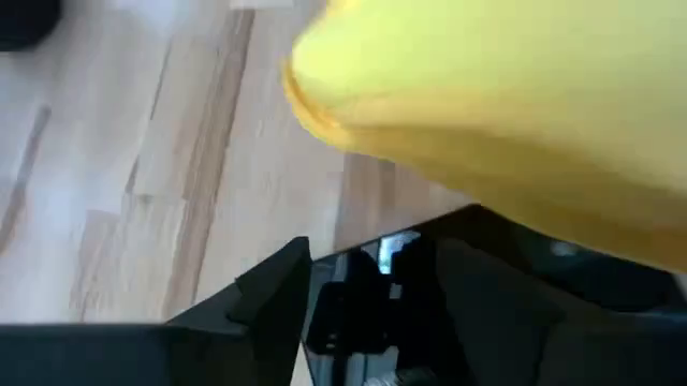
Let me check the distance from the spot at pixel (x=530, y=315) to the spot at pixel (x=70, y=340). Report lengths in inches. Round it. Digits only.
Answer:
3
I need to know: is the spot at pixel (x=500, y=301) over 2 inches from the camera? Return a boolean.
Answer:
true
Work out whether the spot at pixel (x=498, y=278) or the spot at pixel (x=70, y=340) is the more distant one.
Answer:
spot at pixel (x=498, y=278)
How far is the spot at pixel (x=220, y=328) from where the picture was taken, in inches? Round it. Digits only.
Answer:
2
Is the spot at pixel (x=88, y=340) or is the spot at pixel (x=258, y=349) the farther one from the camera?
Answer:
spot at pixel (x=258, y=349)
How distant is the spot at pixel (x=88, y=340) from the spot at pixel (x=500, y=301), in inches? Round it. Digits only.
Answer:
3
